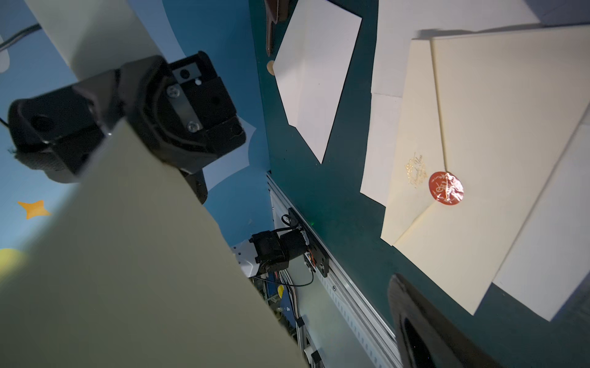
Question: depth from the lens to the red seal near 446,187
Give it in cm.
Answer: 18.7

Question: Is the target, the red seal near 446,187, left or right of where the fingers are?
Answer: right

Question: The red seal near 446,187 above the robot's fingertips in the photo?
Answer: yes

